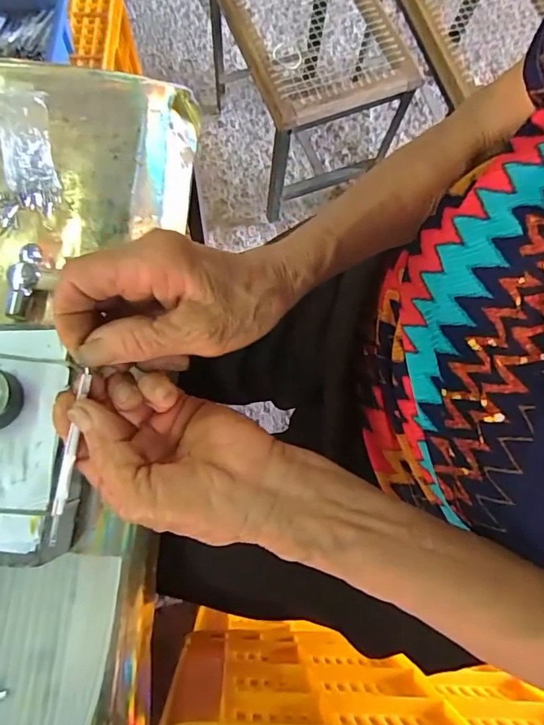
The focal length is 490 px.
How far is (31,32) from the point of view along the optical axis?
0.749m

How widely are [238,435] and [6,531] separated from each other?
6.48 inches

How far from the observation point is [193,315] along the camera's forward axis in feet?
0.706

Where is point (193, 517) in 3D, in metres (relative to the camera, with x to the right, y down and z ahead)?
(-0.034, 0.066, 0.207)

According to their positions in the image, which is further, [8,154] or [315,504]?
[8,154]

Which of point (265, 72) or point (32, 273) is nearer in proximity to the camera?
point (32, 273)

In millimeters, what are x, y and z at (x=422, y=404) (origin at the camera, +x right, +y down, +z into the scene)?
(91, 25, 303)

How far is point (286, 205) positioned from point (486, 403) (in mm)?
883

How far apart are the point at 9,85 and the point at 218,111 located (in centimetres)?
77.3

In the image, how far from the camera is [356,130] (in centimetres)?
112.6

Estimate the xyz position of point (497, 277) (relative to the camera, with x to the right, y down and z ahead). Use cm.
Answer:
(11.3, -4.3, 25.1)

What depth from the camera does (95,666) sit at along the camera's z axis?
1.004 feet

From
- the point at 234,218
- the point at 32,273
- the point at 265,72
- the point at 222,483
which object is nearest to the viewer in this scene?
the point at 222,483

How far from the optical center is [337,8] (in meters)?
1.200

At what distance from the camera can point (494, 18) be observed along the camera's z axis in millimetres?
1209

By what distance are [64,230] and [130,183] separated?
7.1cm

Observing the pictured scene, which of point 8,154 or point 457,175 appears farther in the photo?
point 8,154

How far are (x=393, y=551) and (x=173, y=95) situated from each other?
0.442m

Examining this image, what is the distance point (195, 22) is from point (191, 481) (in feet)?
4.549

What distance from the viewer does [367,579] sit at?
226 millimetres

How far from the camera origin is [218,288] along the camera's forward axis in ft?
0.718

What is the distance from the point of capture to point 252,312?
228 mm

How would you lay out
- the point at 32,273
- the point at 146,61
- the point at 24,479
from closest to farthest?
the point at 24,479 < the point at 32,273 < the point at 146,61
